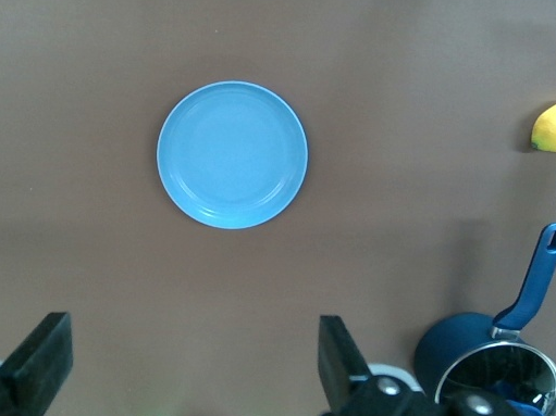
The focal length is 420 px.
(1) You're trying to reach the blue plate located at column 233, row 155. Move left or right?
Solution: Right.
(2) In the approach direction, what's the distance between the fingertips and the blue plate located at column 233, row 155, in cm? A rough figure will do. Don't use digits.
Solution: Forty-two centimetres.
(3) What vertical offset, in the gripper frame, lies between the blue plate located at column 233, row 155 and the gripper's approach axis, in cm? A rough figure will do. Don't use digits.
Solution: Up: three centimetres.
